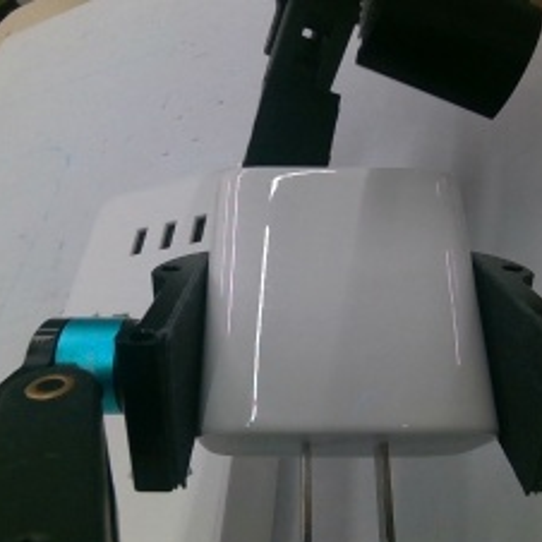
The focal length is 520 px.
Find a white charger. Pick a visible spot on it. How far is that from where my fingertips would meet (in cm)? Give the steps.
Where the fingertips would meet: at (334, 322), depth ≈ 11.4 cm
White charger: at (339, 312), depth ≈ 7.8 cm
Ahead = object depth − fingertip depth = 7.8 − 11.4 = -3.6 cm
Right of the fingertips ≈ -0.2 cm
Down from the fingertips ≈ -0.4 cm
Total distance = √(ahead² + right² + down²) = √((-3.6)² + (-0.2)² + (-0.4)²) = 3.6 cm
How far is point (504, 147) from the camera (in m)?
0.20
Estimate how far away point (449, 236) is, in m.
0.09
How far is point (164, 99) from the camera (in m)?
0.32
